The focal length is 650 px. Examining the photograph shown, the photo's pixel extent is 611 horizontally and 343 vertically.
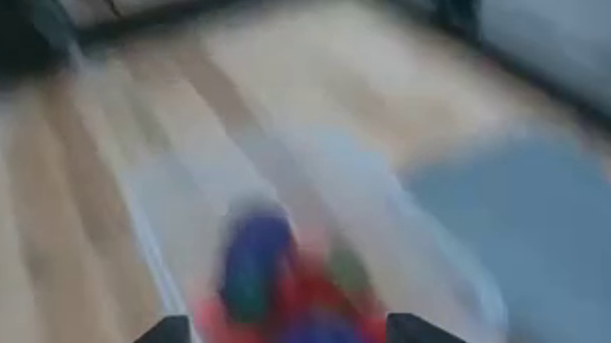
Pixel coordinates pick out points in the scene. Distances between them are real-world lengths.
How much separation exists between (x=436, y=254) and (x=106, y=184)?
277mm

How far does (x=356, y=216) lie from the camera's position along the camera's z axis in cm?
43.1

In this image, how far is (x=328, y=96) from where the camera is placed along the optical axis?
55.0 cm

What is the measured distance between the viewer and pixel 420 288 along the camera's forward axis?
1.216ft

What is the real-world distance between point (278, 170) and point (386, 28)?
24.0cm

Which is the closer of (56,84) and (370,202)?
(370,202)

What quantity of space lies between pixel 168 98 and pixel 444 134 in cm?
23.5

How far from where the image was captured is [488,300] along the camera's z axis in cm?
25.1

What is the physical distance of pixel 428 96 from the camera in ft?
1.766

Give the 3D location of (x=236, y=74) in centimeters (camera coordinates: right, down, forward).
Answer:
(-6.4, -8.7, 59.5)

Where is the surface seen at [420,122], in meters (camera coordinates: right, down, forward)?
(0.085, -0.036, 0.510)

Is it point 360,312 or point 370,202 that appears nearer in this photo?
point 360,312

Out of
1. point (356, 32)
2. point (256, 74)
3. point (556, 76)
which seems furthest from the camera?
point (356, 32)

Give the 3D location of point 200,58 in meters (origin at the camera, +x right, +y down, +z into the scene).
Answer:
(-0.102, -0.107, 0.626)

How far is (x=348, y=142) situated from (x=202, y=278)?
16.6 cm

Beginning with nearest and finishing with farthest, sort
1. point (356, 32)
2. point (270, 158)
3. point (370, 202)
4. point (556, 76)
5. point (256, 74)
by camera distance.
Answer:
point (370, 202) < point (270, 158) < point (556, 76) < point (256, 74) < point (356, 32)

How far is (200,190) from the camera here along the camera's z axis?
0.458 metres

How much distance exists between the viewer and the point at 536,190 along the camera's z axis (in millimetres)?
412

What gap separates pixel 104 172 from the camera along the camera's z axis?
48.3cm

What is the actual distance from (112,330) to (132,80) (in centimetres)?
30.3

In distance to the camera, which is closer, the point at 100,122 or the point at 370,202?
the point at 370,202

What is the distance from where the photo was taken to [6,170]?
19.44 inches

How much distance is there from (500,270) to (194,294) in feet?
0.564
